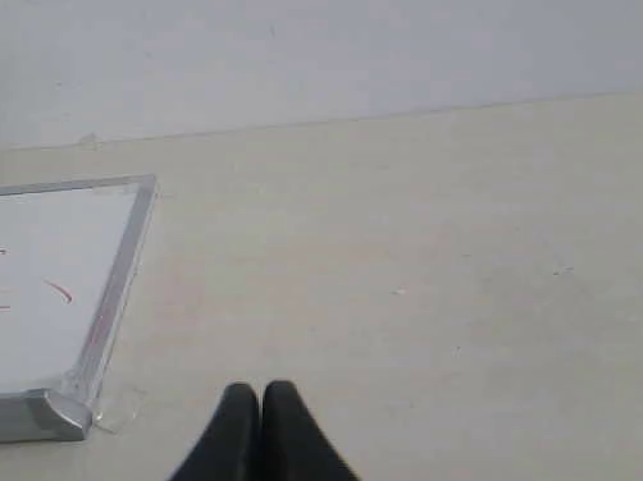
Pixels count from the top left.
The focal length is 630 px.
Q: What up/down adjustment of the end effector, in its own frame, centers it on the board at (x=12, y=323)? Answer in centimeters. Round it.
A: Move the gripper 12 centimeters down.
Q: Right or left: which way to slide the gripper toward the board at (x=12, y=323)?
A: For the board at (x=12, y=323), it's left.
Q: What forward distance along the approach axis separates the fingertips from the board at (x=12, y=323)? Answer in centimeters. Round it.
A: Looks like 30 centimeters.
